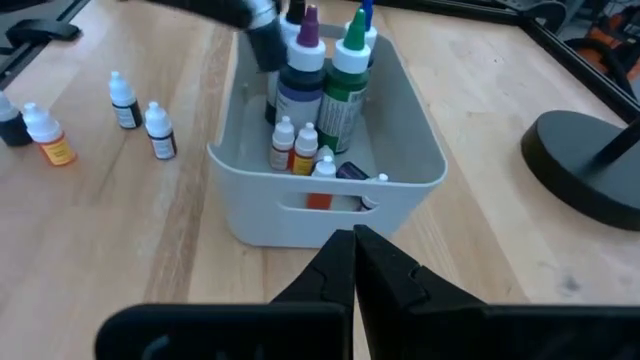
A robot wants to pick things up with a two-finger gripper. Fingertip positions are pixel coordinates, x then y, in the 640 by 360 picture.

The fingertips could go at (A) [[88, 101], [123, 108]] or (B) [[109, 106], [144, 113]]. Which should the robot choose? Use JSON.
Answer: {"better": "B", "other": "finger_hits_object"}

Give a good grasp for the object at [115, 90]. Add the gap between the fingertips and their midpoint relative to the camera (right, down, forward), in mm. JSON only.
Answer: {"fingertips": [[100, 114], [152, 105]], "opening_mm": 39, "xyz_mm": [-162, -60, 270]}

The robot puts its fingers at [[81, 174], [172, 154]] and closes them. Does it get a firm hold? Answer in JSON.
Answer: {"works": false, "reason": "misses"}

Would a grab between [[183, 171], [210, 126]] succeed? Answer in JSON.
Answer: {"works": false, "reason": "misses"}

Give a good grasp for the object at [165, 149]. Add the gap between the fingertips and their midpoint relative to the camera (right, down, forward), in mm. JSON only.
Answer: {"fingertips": [[134, 145], [189, 135]], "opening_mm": 40, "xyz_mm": [-124, -32, 254]}

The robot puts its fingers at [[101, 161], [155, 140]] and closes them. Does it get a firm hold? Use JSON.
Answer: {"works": false, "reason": "misses"}

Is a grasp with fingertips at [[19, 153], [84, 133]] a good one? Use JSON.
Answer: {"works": true}

